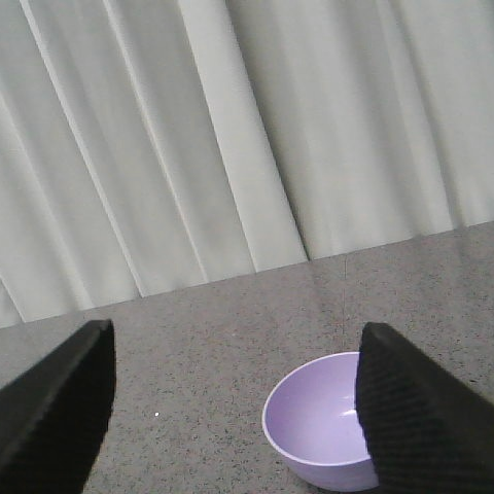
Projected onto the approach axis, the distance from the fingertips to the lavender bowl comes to 26.2 cm.
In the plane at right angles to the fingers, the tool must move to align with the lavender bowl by 6.9 cm to the right and 25.8 cm down.
